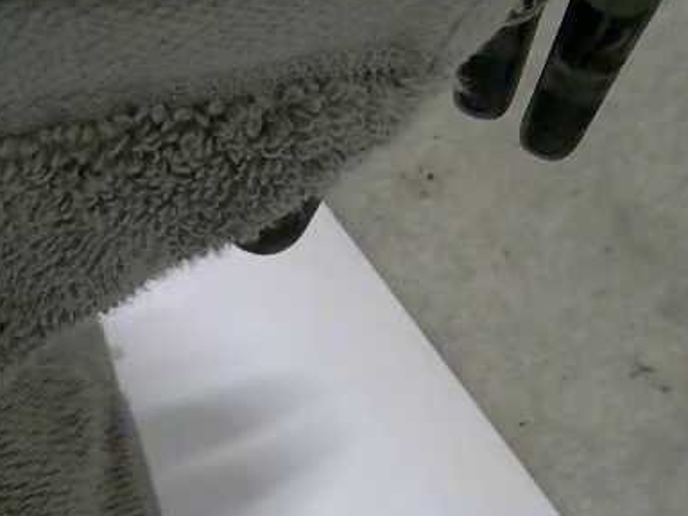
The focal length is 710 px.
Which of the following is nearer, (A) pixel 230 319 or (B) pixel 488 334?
(A) pixel 230 319

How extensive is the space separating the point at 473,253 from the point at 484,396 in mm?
107

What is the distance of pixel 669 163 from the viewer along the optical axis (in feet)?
1.618

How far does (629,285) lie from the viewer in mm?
501

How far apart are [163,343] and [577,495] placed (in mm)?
350

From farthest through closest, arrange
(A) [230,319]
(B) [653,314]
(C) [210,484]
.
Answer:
(B) [653,314] > (A) [230,319] > (C) [210,484]

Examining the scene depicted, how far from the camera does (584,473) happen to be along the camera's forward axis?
1.672ft

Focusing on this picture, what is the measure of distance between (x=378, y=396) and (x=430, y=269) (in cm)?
15.9

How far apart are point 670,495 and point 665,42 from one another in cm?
30.1

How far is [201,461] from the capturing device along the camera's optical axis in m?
0.266

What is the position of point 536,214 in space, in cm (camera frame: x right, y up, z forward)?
(13.6, 3.0, 52.3)

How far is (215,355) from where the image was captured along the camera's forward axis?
320mm

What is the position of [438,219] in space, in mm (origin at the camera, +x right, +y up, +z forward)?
(70, 28, 550)

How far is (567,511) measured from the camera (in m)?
0.512

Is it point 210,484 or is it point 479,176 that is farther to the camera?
point 479,176

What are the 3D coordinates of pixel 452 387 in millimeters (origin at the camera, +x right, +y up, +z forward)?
(78, -96, 521)

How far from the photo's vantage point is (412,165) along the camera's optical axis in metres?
0.558

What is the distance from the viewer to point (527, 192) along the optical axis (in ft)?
1.727

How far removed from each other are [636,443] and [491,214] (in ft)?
0.619

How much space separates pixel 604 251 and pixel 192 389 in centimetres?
32.8

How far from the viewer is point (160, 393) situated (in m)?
0.276

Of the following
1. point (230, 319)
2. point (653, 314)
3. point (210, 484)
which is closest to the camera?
point (210, 484)

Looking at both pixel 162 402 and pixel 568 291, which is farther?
pixel 568 291
